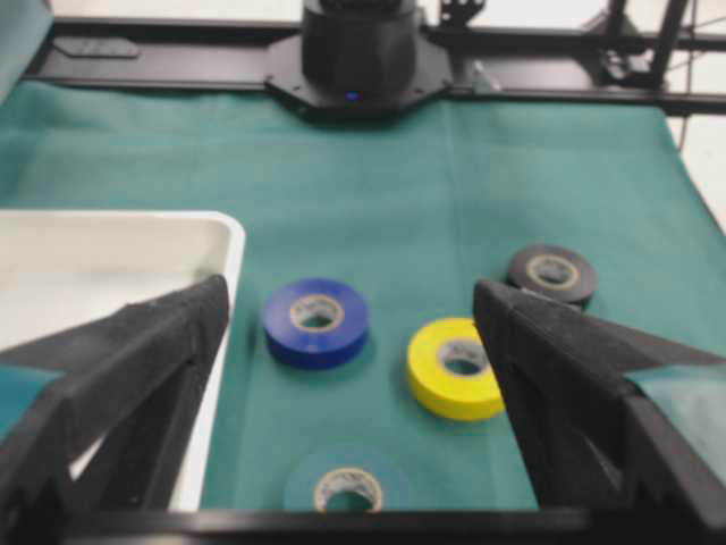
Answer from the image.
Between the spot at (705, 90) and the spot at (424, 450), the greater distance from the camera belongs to the spot at (705, 90).
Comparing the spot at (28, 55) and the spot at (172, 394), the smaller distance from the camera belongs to the spot at (172, 394).
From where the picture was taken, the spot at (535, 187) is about 67.2 cm away.
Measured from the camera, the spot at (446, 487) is 42.6 cm away.
